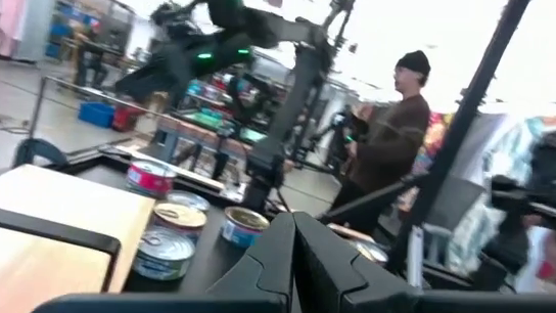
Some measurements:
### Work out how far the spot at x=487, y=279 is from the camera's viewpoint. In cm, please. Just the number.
79.2

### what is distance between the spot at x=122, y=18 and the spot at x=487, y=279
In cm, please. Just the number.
482.8

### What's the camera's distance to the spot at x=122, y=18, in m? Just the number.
4.317

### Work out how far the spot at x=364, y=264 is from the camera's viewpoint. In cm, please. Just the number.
7.0

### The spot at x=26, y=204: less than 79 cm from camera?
Yes.

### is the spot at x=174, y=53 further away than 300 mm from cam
Yes.

